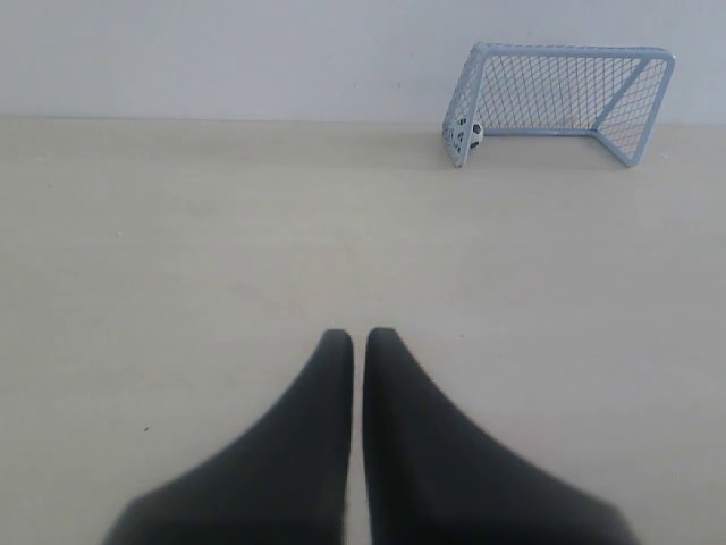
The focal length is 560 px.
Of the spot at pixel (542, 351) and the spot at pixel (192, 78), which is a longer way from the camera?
the spot at pixel (192, 78)
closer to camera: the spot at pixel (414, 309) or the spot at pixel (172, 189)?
the spot at pixel (414, 309)
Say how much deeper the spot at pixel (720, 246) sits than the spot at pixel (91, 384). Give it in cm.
about 14.8 cm
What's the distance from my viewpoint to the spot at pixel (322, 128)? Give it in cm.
about 67.9 cm
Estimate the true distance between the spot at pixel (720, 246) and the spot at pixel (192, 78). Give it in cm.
about 57.2 cm
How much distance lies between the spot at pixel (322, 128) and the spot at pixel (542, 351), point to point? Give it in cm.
about 40.5 cm
